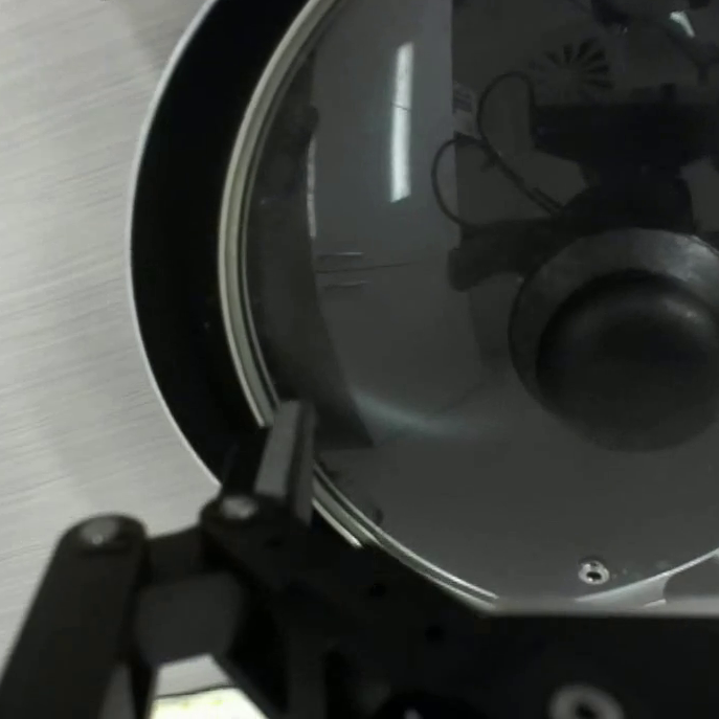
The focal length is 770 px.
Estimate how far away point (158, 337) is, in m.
0.235
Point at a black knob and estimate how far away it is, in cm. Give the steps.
Location: (636, 354)
Edge pixels: (559, 310), (716, 414)
Apparent span = √((716 − 559)² + (414 − 310)²) = 188 px
Physical span ≈ 4.4 cm
Depth = focal length × physical span / apparent span = 770 × 4.4 / 188 = 18.0 cm
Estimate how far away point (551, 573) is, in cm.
24.6
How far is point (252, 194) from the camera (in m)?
0.234
